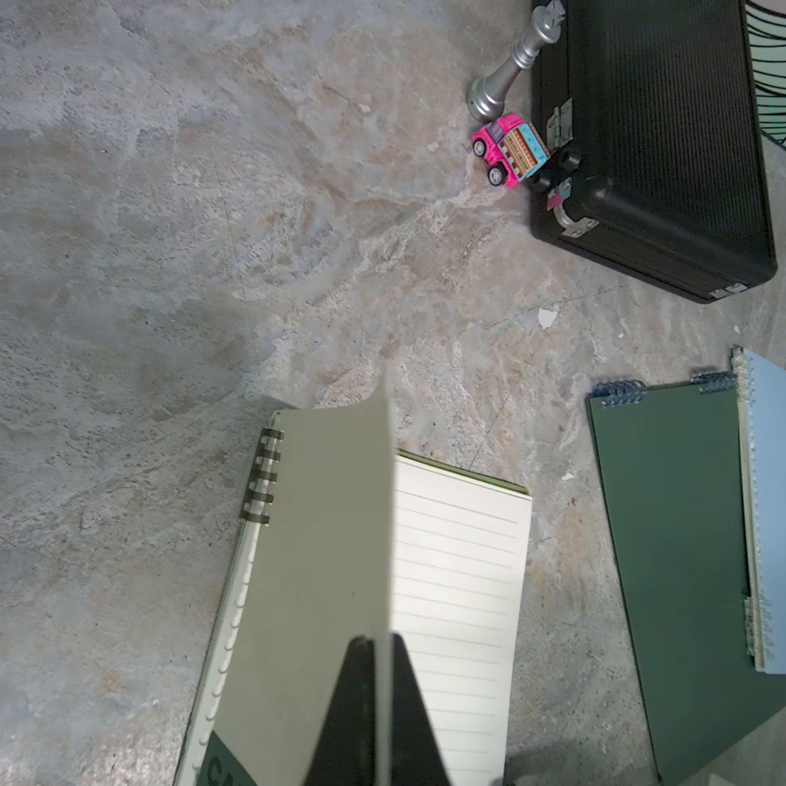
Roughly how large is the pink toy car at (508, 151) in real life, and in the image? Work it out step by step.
True size ≈ 4.6 cm
Opposite edges: (491, 121), (525, 179)
Size in pixels = √((525 - 491)² + (179 - 121)²) = 67 px
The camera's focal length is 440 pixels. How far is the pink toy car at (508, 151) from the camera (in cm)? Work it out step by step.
Distance = focal length × true size / size in pixels = 440 × 4.6 / 67 = 30.2 cm
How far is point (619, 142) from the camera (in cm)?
30.2
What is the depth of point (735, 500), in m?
0.387
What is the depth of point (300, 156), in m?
0.275
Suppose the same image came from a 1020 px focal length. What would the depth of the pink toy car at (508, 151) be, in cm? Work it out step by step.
Distance = focal length × true size / size in pixels = 1020 × 4.6 / 67 = 70.0 cm
